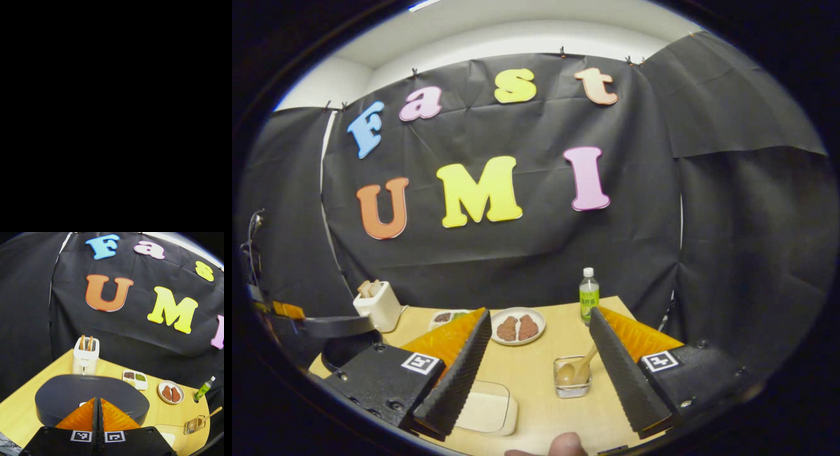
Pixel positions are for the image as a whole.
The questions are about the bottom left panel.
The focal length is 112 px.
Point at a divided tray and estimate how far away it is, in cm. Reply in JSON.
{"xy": [135, 379], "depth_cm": 62.7}
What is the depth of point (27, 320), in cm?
64.0
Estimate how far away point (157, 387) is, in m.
0.593
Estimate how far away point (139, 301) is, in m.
0.631
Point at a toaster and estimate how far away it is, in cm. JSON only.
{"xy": [85, 357], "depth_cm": 48.4}
